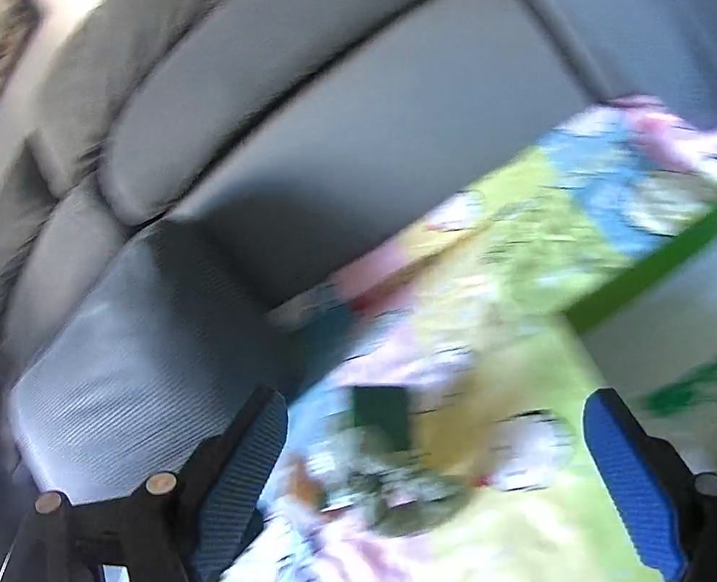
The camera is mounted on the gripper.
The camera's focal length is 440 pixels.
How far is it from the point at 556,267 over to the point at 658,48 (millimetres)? 267 millimetres
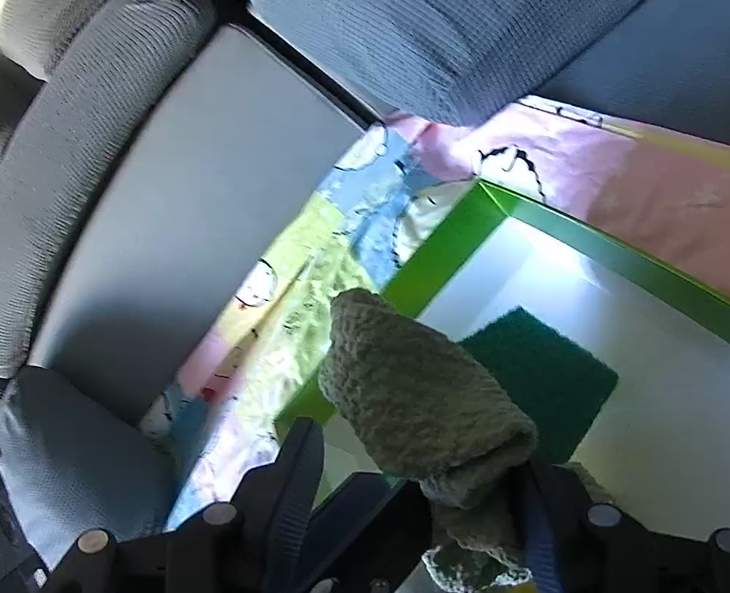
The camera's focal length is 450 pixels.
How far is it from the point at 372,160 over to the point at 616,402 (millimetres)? 449 millimetres
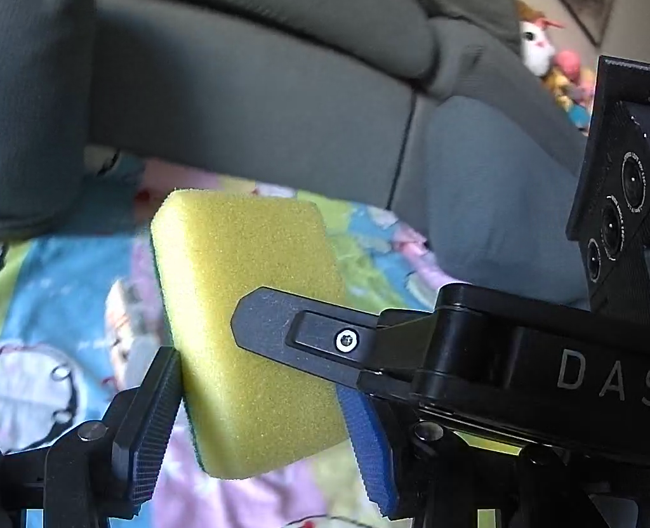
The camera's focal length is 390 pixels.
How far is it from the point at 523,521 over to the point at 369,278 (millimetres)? 516 millimetres
